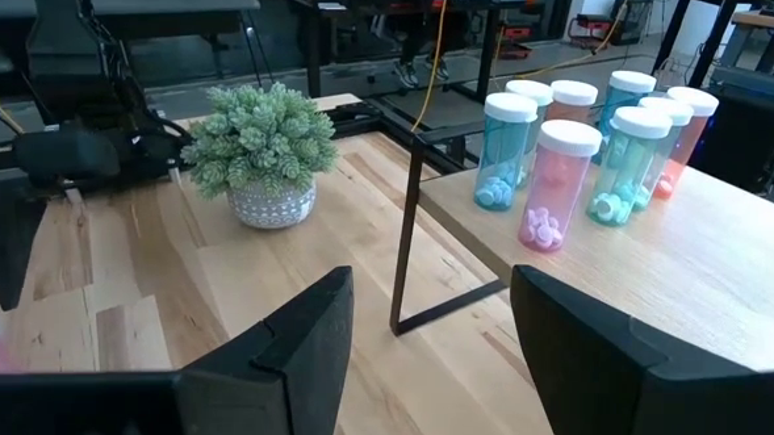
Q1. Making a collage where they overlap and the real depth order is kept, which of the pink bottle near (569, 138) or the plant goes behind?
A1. the plant

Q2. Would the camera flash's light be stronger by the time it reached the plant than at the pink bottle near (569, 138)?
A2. no

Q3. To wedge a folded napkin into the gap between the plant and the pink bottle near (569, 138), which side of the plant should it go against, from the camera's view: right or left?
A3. right

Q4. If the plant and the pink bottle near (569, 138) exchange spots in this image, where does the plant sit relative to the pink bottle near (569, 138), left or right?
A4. right

